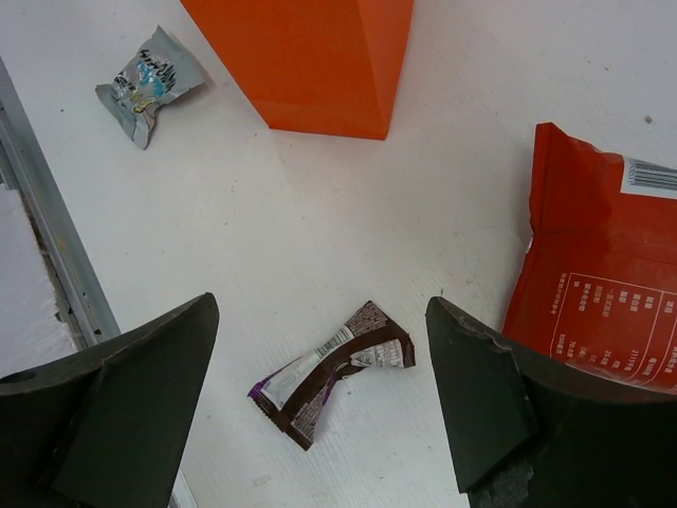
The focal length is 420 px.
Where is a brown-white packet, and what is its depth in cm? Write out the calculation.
Location: (292, 396)
Opposite edges: (273, 422), (397, 324)
Size in the image = sqrt((397 - 273)^2 + (422 - 324)^2) = 158 px
Actual size ≈ 12.0 cm
Distance from the camera = focal length * actual size / size in the image = 420 * 12.0 / 158 = 31.9 cm
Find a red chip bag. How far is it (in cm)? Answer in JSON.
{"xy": [593, 304], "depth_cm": 24.5}
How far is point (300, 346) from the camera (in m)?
0.345
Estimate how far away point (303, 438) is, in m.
0.306
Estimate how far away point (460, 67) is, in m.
0.371
